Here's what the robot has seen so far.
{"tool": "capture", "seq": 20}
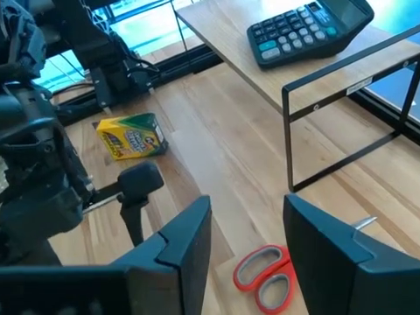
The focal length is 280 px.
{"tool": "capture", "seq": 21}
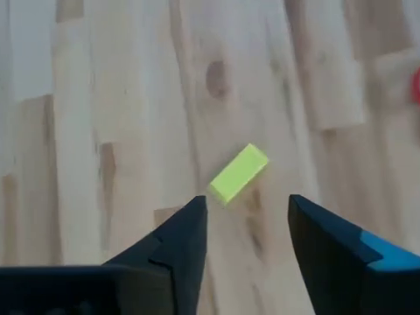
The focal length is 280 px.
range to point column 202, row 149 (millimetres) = 231
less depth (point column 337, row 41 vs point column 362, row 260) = point column 362, row 260
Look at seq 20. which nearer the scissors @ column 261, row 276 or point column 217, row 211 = scissors @ column 261, row 276
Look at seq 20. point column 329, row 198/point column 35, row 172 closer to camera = point column 35, row 172
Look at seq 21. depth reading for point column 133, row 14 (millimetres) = 260
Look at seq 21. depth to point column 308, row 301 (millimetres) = 200
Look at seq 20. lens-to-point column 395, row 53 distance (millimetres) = 327
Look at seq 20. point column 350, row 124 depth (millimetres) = 467
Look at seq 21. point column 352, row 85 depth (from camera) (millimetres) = 210
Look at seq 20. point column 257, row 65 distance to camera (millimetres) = 373
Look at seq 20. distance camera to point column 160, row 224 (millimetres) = 420
